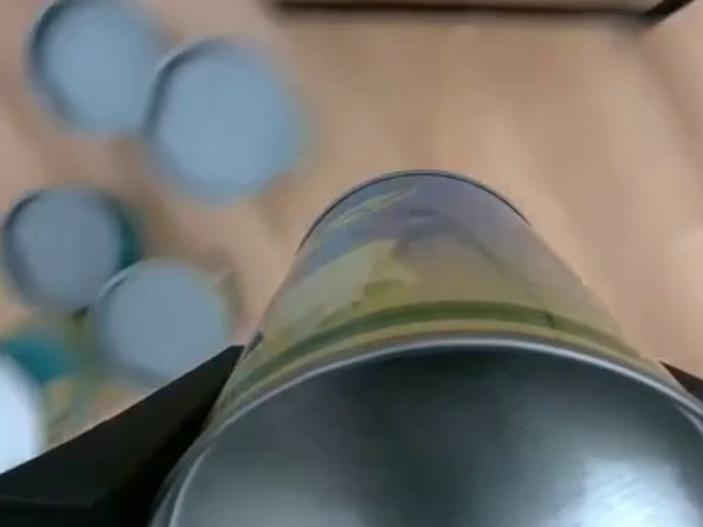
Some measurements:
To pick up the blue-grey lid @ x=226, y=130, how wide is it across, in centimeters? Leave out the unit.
6.4
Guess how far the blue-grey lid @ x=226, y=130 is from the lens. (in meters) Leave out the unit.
0.243
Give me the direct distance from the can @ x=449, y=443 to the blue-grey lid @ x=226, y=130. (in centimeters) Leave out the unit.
20.5
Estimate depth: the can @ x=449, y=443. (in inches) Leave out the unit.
2.6
